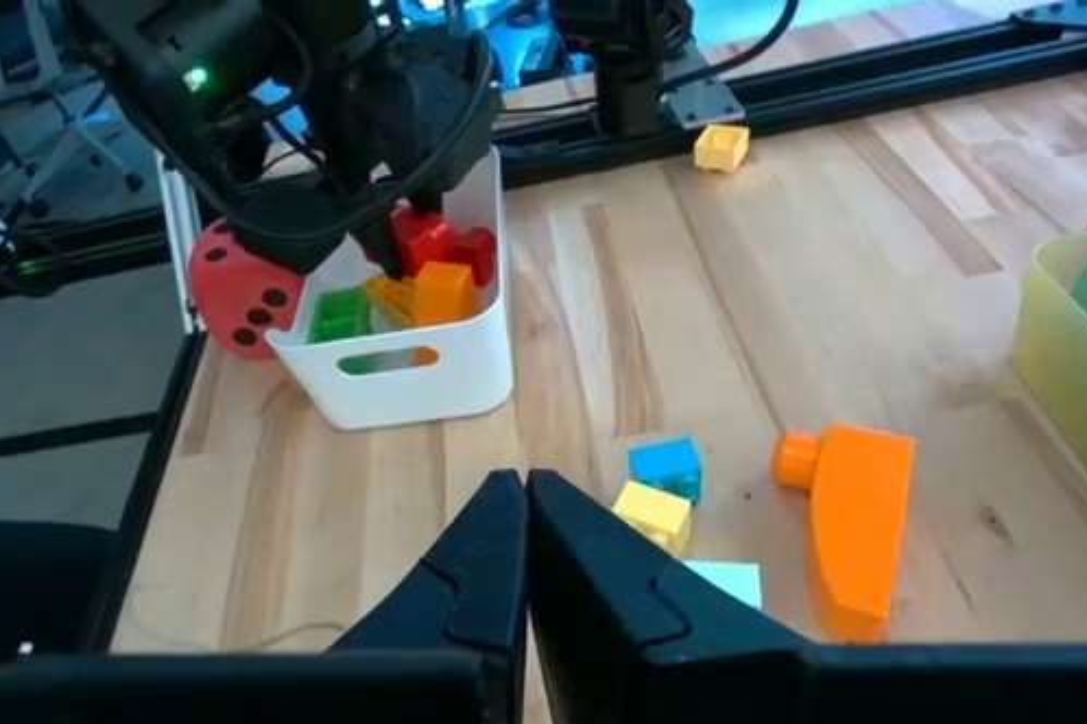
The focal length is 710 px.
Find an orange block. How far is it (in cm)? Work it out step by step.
Location: (847, 465)
Edge pixels: (820, 620), (848, 426)
Span in the image = √((848 − 820)² + (620 − 426)²) = 196 px
True span ≈ 9.2 cm
Distance from the camera = focal length × true span / span in the image = 710 × 9.2 / 196 = 33.3 cm
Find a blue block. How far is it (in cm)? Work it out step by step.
Location: (662, 465)
Edge pixels: (629, 469), (701, 469)
Span in the image = 701 − 629 = 72 px
True span ≈ 3.4 cm
Distance from the camera = focal length × true span / span in the image = 710 × 3.4 / 72 = 33.5 cm
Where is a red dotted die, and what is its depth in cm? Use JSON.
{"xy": [245, 291], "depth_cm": 46.9}
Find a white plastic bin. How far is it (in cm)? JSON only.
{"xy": [455, 389], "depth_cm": 41.9}
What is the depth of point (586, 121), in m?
0.619
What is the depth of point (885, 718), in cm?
3.5
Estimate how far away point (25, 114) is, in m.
3.143
